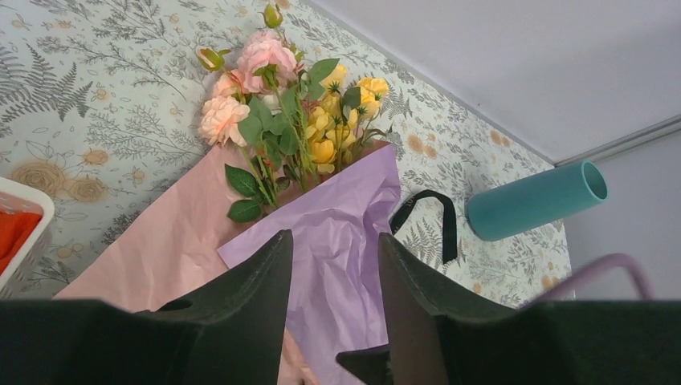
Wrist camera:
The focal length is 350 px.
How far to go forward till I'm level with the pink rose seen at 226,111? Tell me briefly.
The axial distance from the jaws to the pink rose seen at 226,111 is 261mm.

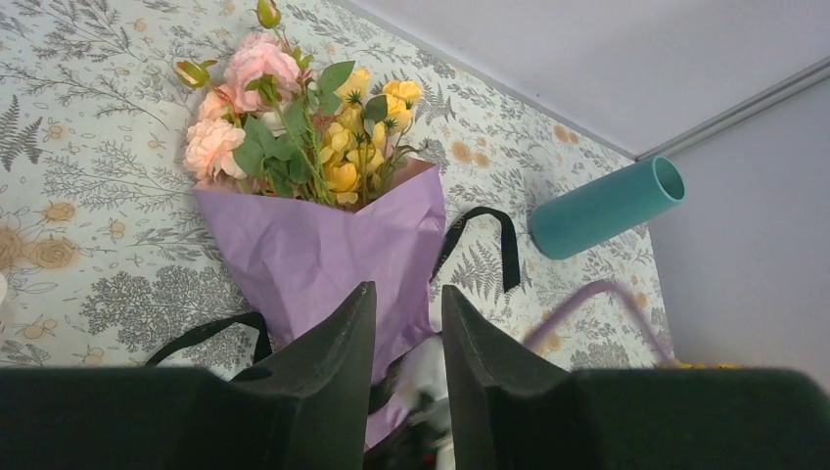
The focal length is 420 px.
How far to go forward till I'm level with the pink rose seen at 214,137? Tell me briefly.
The axial distance from the jaws to the pink rose seen at 214,137 is 256mm.

